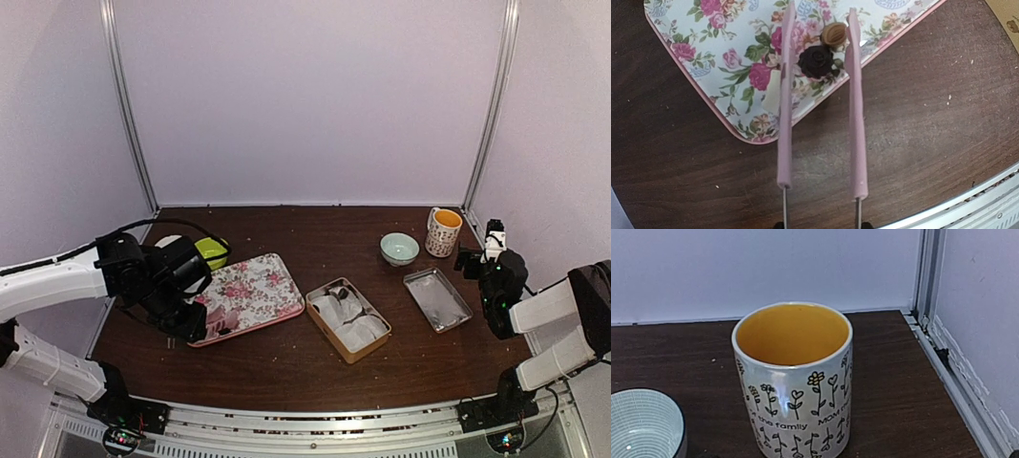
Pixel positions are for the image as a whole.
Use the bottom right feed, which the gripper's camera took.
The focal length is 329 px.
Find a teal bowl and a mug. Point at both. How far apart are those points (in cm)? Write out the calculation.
Teal bowl: at (626, 443), depth ~ 22.6 cm
Mug: at (794, 382), depth ~ 20.2 cm
Gap across the image ~ 18.5 cm
Depth gap = 22.6 - 20.2 = 2.4 cm
Distance = sqrt(gap across the image**2 + depth gap**2) = sqrt(18.5**2 + 2.4**2) = 18.7 cm
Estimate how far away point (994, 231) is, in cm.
34.9
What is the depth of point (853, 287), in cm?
51.2
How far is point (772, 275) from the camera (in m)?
0.480
